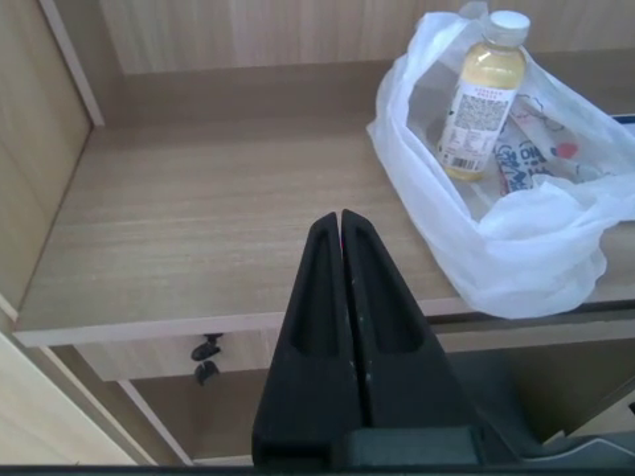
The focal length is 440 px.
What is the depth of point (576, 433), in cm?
90.3
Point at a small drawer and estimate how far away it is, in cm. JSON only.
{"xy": [151, 357], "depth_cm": 47.3}
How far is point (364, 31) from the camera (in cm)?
66.3
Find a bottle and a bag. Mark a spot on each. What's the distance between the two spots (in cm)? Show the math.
Bottle: at (495, 61), depth ≈ 42.6 cm
Bag: at (512, 226), depth ≈ 35.8 cm
Difference across the image ≈ 16.7 cm
Depth difference = 42.6 - 35.8 = 6.8 cm
Distance = sqrt(difference across the image^2 + depth difference^2) = sqrt(16.7^2 + 6.8^2) = 18.0 cm
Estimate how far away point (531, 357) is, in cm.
102.2
